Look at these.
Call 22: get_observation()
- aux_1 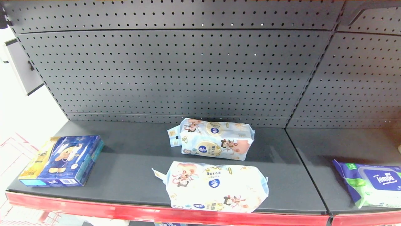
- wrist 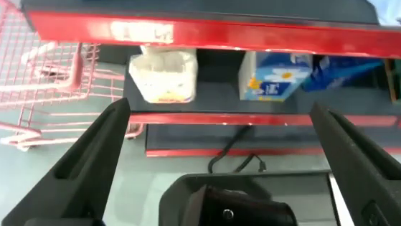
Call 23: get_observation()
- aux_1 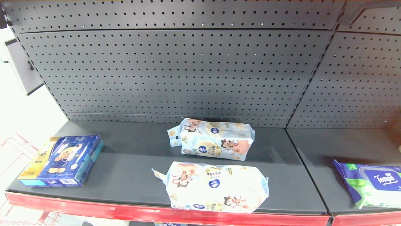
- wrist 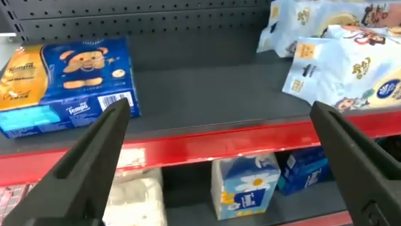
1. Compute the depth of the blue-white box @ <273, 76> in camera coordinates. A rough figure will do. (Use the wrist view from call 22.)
Maybe 57 cm.
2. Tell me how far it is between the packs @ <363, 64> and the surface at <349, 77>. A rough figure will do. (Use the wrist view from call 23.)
I get 2 cm.
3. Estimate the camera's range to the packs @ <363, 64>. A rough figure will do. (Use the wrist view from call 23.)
The depth is 27 cm.
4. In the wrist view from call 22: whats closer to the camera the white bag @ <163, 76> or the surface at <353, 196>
The surface at <353, 196>.
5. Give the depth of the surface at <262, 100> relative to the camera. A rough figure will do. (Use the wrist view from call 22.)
Maybe 71 cm.
